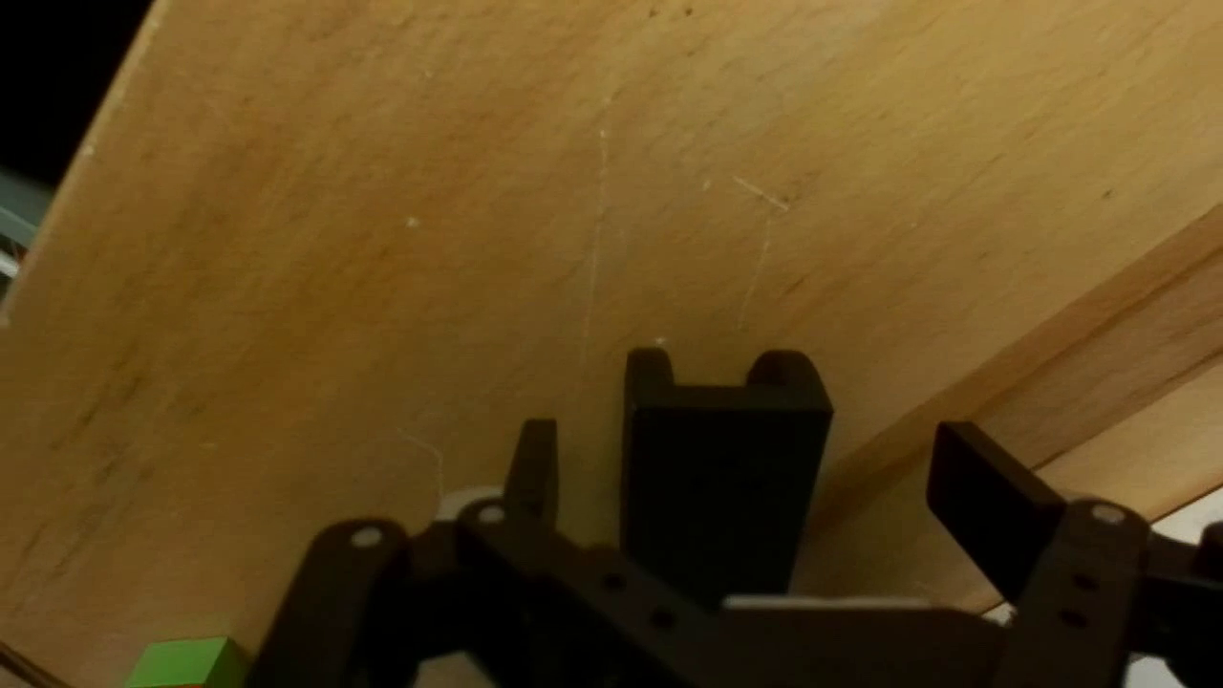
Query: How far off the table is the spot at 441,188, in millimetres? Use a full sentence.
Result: Relative to the table, the height of the spot at 441,188 is 0 millimeters.
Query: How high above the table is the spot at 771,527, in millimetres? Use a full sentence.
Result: Measured up from the table, the spot at 771,527 is at 40 millimeters.
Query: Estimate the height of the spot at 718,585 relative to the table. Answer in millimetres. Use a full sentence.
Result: The spot at 718,585 is 41 millimeters above the table.
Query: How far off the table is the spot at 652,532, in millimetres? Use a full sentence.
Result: Relative to the table, the height of the spot at 652,532 is 40 millimeters.
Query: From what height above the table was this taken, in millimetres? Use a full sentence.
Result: The camera is 166 millimeters above the table.
